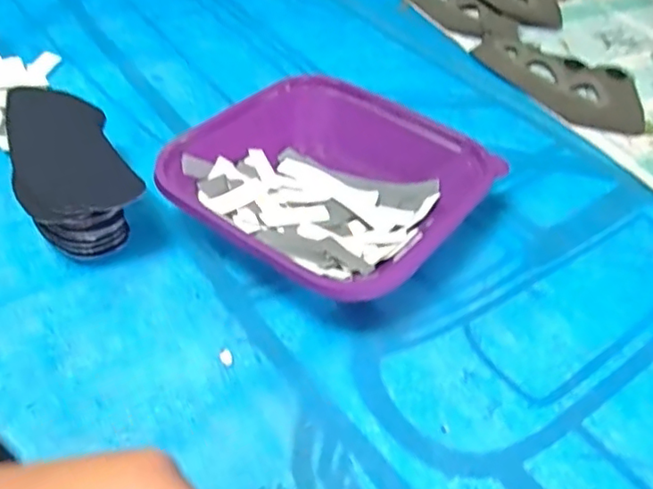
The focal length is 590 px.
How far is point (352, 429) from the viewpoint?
1.000 ft

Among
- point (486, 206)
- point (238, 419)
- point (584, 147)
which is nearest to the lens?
point (238, 419)

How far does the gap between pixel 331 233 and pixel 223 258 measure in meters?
0.073

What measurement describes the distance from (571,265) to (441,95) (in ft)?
0.749

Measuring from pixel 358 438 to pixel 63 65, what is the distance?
0.430 meters

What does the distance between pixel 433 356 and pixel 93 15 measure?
1.689 feet

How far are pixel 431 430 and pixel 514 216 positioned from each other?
19.5 centimetres

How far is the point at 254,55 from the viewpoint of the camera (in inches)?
23.08

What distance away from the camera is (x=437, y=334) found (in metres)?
0.354

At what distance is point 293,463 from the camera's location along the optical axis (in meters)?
0.288

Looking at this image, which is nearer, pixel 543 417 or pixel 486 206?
pixel 543 417

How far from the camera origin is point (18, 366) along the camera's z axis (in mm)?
311

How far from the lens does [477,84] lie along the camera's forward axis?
58.6cm

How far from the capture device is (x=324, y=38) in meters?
0.630

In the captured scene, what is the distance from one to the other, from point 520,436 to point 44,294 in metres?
0.278

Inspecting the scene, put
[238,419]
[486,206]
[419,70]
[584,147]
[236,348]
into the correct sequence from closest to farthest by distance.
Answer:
1. [238,419]
2. [236,348]
3. [486,206]
4. [584,147]
5. [419,70]

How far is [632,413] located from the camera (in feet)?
1.070

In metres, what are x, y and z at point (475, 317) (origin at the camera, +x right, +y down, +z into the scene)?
(0.093, 0.045, 0.367)

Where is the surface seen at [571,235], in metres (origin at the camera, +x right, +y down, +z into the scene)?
(0.178, -0.007, 0.431)

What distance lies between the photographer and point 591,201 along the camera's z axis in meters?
0.460

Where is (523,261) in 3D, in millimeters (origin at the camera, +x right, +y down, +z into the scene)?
(135, 12, 406)

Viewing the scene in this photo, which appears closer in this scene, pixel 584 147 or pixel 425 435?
pixel 425 435

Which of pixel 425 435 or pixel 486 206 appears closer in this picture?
pixel 425 435
